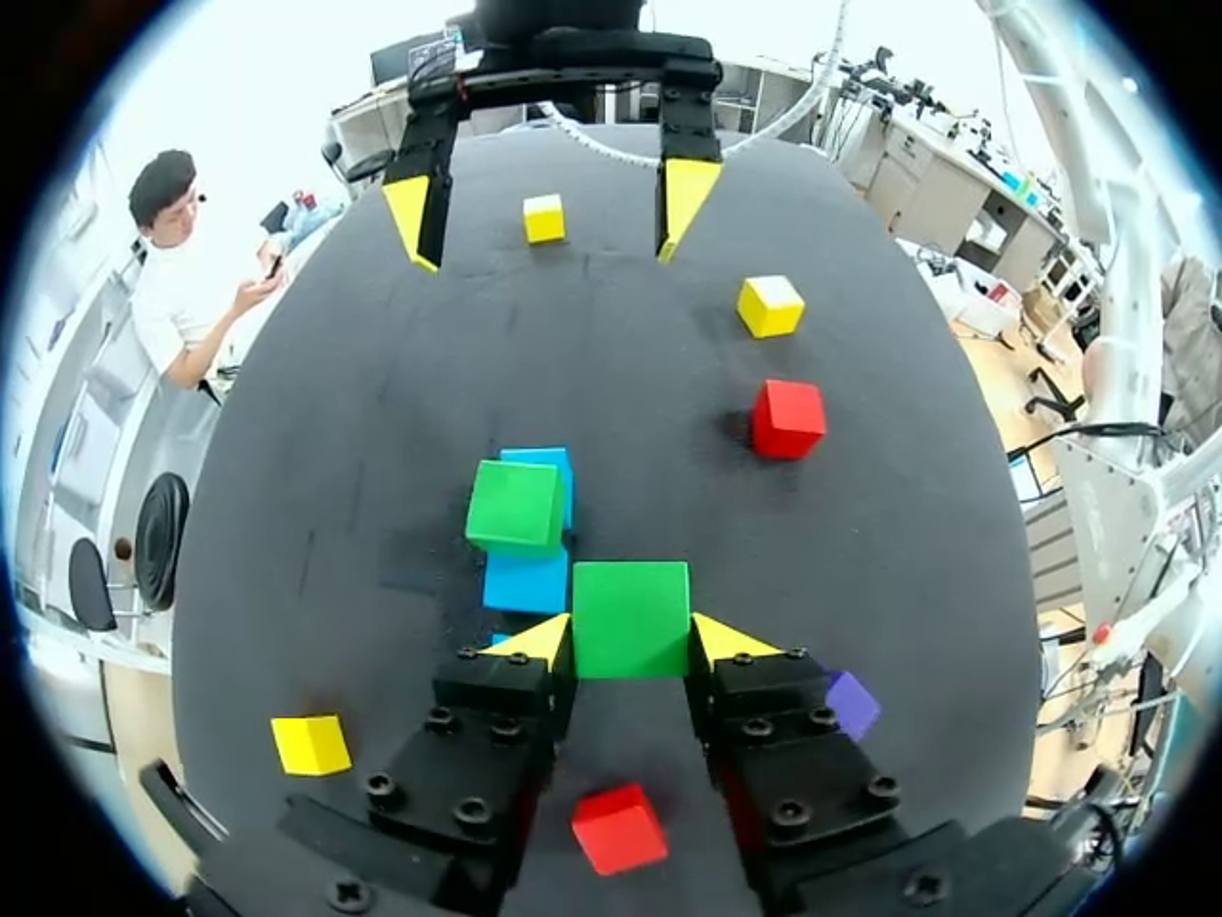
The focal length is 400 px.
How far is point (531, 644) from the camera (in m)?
0.087
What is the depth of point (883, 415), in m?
0.229
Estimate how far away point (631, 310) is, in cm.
25.7
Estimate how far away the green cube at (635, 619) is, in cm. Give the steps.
True size ~ 3.1 cm
Edges: (573, 619), (690, 619)
Size in the image = 690 - 573 = 117 px
Distance from the camera = focal length * true size / size in the image = 400 * 3.1 / 117 = 10.6 cm
